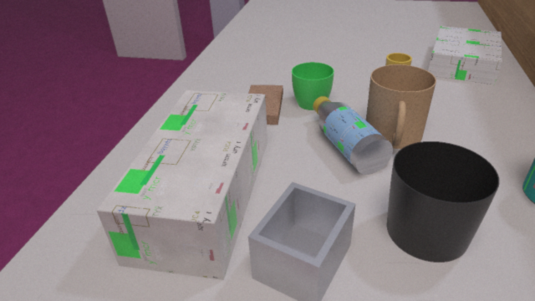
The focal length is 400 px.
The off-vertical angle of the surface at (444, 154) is 2 degrees.
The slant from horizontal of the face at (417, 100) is 89 degrees.
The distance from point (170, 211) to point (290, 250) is 121 mm.
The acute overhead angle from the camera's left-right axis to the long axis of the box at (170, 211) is 80 degrees.
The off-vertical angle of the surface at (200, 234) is 0 degrees.
